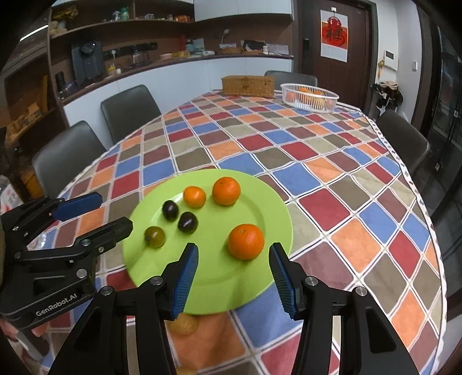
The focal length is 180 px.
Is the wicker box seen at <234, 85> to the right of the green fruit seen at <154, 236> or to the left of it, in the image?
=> right
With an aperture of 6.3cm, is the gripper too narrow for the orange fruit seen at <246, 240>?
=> no
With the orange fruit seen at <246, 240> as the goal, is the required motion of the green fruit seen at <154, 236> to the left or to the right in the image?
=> right
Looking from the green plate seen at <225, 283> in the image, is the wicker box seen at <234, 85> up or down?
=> up
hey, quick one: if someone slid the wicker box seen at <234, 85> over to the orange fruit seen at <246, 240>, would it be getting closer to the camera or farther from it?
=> closer
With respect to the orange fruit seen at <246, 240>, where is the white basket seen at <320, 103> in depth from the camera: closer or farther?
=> farther
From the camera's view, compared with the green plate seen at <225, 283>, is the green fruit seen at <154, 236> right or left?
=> left
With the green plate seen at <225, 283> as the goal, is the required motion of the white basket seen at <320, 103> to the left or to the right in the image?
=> left
